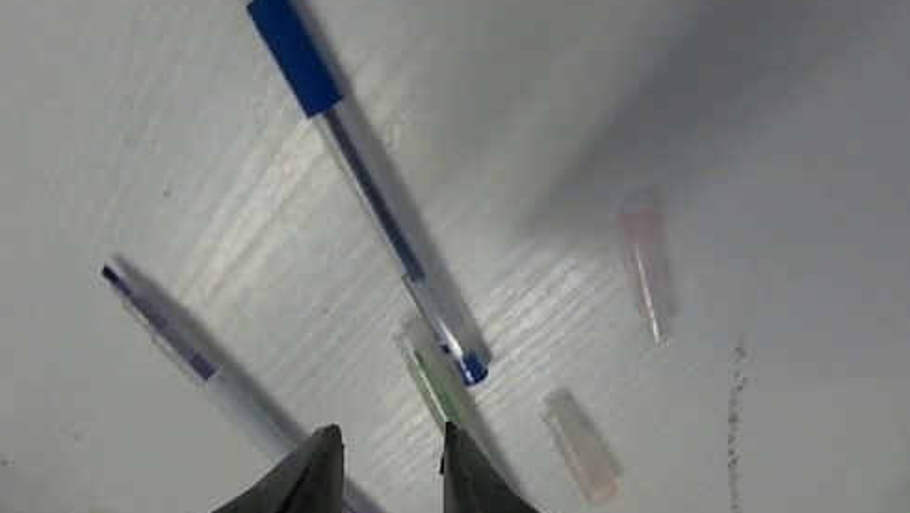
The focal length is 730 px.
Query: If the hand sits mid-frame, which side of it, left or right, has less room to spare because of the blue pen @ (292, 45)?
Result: Left.
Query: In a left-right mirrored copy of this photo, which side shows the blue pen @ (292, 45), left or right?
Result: Right.
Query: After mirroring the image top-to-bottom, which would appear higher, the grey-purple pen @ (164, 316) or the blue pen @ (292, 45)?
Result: The grey-purple pen.
